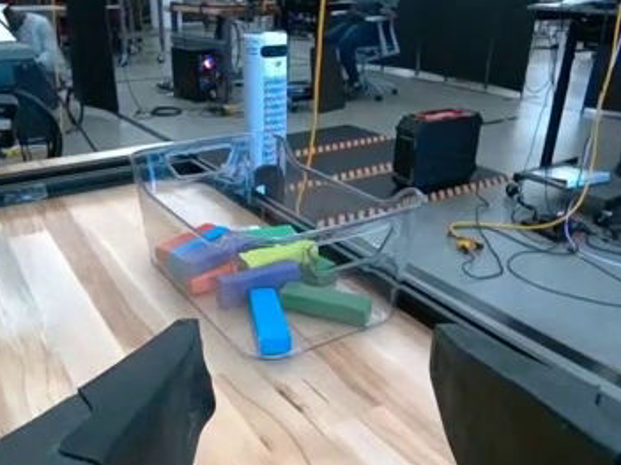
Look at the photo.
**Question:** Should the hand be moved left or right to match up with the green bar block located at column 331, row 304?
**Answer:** right

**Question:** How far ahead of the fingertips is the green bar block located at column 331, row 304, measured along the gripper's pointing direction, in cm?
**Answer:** 34cm

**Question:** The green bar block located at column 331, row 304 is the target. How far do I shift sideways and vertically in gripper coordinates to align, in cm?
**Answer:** 4cm right, then 16cm down

